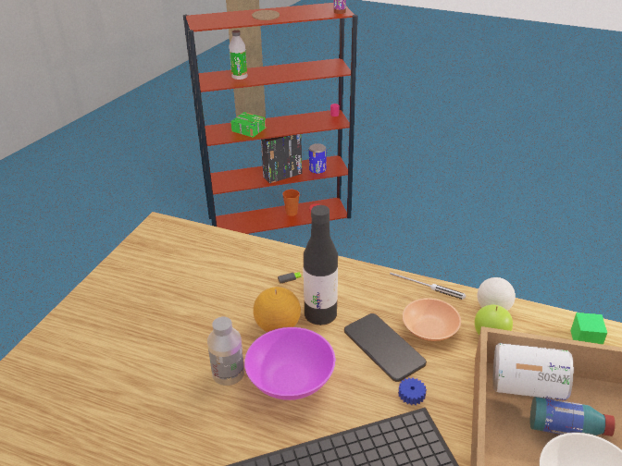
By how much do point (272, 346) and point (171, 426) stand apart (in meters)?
0.21

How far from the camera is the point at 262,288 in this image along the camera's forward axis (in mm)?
1259

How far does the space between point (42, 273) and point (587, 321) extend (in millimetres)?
2198

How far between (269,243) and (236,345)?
373 millimetres

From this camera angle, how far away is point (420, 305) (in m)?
1.19

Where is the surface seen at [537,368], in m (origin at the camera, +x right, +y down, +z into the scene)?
(0.334, 0.201, 0.963)

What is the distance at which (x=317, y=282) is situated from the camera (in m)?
1.12

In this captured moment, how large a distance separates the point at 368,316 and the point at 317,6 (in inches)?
64.80

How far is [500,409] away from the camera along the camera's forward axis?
1.02 m

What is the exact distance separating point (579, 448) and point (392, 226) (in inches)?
78.00

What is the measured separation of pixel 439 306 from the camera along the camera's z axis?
118.7cm

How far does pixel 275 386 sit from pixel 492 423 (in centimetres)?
34.5

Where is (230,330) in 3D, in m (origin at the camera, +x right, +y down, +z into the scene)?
(-0.124, 0.152, 1.023)

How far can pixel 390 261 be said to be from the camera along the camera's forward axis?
2703 mm

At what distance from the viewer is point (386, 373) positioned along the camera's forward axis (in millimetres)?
1081

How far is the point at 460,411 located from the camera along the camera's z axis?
102.2 centimetres

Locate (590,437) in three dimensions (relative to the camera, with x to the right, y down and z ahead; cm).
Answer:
(40.3, 29.5, 93.6)

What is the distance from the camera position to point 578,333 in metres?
1.11
